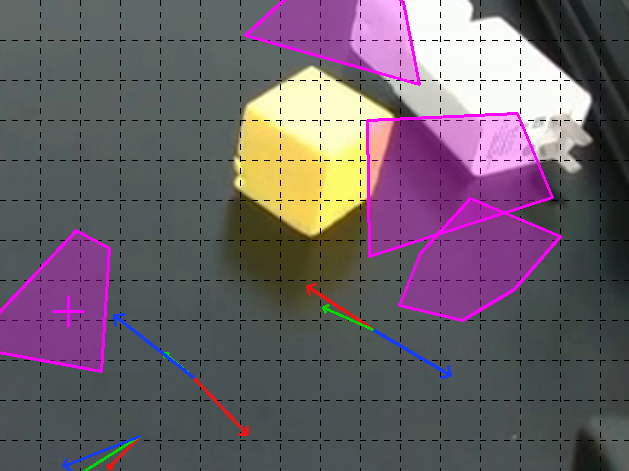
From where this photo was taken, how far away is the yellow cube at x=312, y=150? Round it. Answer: 42 centimeters
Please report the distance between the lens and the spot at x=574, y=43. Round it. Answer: 55 centimeters
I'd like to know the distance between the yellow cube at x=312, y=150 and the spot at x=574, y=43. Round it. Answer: 17 centimeters
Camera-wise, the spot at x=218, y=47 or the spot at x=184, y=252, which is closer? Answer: the spot at x=184, y=252
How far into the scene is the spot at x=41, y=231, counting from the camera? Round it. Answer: 41 centimeters
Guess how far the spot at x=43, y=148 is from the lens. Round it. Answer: 45 centimeters
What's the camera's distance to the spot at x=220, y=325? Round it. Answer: 40 centimeters
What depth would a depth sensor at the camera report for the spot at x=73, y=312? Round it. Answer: 39 centimeters
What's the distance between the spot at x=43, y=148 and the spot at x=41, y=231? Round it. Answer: 4 centimeters
